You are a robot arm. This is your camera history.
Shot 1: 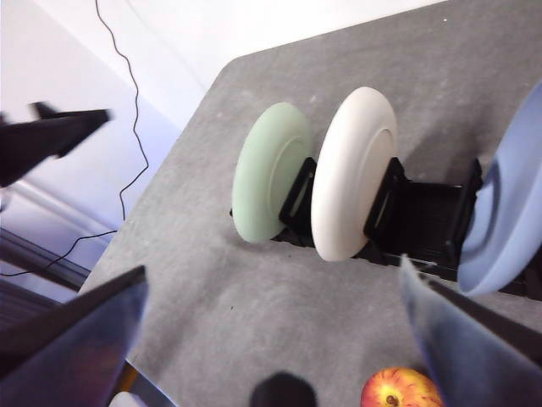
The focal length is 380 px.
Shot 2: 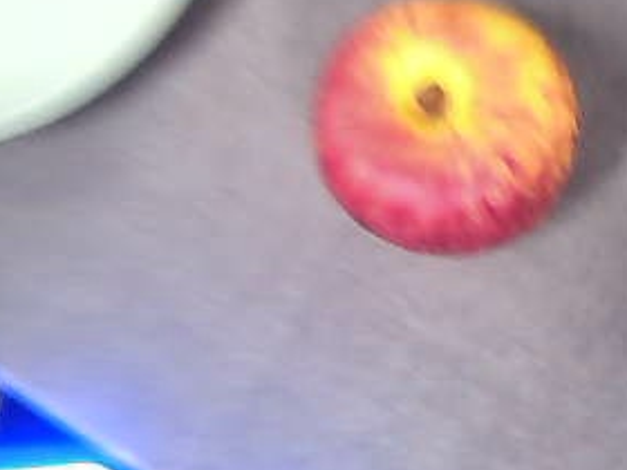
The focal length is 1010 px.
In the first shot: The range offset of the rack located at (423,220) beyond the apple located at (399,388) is 134 mm.
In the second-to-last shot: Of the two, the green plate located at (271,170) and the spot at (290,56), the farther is the spot at (290,56).
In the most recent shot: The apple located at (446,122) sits 267 mm from the camera.
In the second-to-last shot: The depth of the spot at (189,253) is 733 mm.
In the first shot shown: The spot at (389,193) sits 463 mm from the camera.
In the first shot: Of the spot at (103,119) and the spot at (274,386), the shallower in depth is the spot at (103,119).
